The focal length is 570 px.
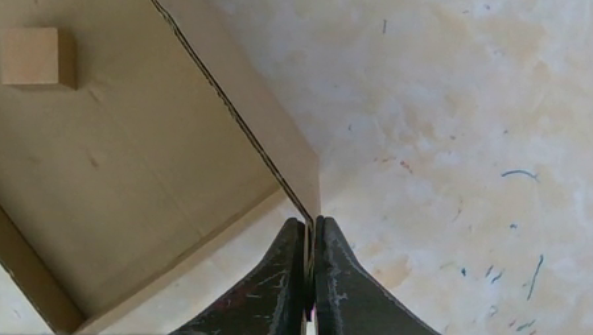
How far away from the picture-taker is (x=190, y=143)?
282 mm

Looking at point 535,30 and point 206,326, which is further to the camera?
point 535,30

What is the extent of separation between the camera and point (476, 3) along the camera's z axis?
11.46 inches

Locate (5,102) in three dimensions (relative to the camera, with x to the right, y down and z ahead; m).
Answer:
(-0.138, -0.031, 0.278)

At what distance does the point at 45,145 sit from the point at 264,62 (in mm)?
113

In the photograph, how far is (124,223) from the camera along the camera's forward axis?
281mm

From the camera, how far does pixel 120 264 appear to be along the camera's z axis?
28.1 cm

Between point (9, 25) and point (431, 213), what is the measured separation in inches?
8.90

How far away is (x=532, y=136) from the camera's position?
293mm

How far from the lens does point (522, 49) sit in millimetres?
292

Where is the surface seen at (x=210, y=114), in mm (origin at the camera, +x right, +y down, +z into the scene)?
(-42, -26, 283)

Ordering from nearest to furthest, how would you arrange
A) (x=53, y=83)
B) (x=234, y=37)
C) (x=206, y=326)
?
(x=206, y=326) < (x=53, y=83) < (x=234, y=37)

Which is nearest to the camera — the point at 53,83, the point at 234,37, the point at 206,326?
the point at 206,326

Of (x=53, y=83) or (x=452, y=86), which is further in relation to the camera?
(x=452, y=86)

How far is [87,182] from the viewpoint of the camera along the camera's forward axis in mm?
280

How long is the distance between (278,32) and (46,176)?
0.132 meters

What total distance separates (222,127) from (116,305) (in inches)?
3.88

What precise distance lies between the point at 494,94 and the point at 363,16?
0.260 feet

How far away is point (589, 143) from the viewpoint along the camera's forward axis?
0.295m

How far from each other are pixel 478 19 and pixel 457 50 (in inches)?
0.81

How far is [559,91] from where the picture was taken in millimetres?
294

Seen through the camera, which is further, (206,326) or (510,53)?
(510,53)

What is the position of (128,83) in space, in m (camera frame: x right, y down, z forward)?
(-0.081, -0.041, 0.281)
